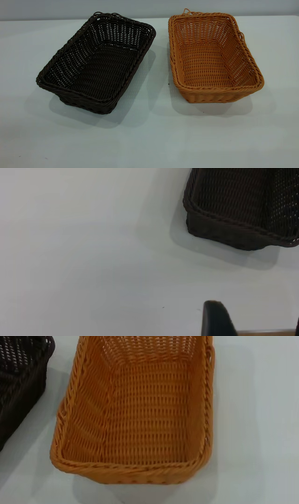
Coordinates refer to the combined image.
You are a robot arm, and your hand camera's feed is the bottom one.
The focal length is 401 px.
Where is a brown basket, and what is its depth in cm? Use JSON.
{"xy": [138, 396], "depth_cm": 59.5}
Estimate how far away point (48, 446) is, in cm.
58.1
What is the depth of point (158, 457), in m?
0.534
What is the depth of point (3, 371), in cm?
66.6
